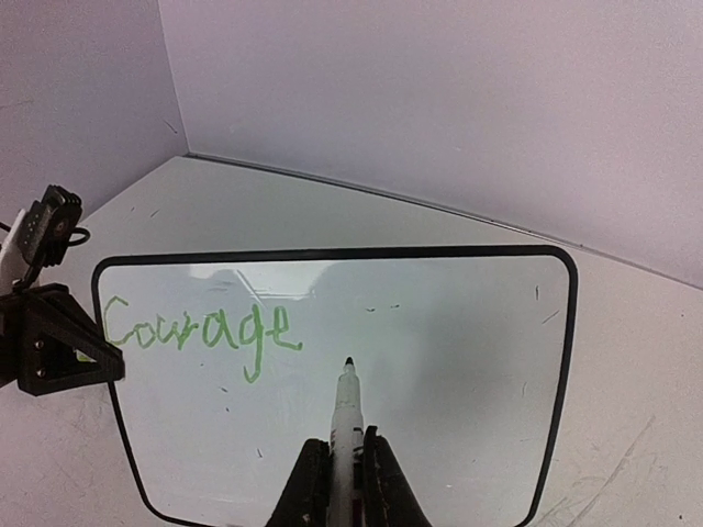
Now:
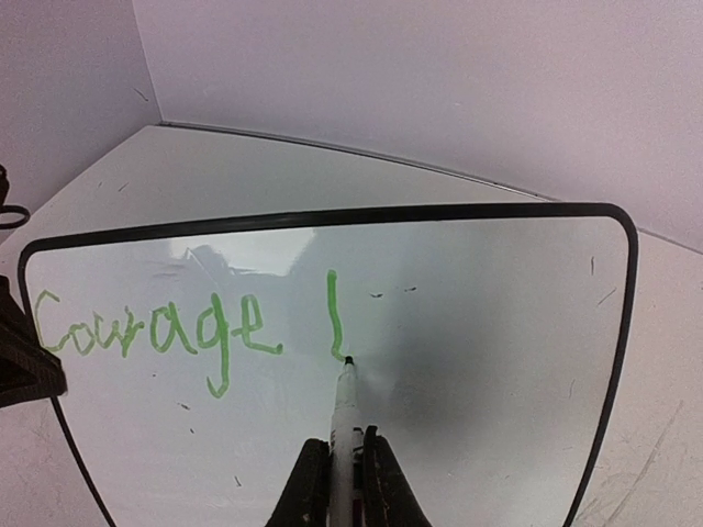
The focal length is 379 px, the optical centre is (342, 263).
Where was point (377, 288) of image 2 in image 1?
[372, 304]
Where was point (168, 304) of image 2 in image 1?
[219, 311]
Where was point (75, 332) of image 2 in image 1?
[139, 329]
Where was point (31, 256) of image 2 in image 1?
[105, 269]
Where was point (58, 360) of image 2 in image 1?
[120, 352]
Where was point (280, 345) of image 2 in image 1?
[301, 343]
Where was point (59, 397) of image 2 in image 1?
[116, 382]
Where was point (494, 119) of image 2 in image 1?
[492, 163]
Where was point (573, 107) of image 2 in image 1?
[563, 152]
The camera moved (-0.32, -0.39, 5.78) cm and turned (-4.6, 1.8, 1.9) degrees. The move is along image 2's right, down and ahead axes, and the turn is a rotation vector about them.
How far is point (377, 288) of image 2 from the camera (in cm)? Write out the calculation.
In image 1: (372, 304)
Lens distortion: small
With the camera's turn undone = (372, 304) rotated by (4.6, -1.8, -1.9) degrees = (361, 273)
Shift in x = 361 - 377 = -16 px
Pixels from centre = 361 - 342 = 19 px
Depth = (focal length * move right - pixels from centre * move ahead) / shift = (379 * (-0.32) - 19 * 5.78) / (-16) = (-121.28 - 109.82) / (-16) = -231.1 / (-16) = 14.4 cm
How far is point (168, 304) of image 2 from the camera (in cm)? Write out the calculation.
In image 1: (219, 311)
Lens distortion: too large to triangulate
Estimated depth ≈ 14.0 cm
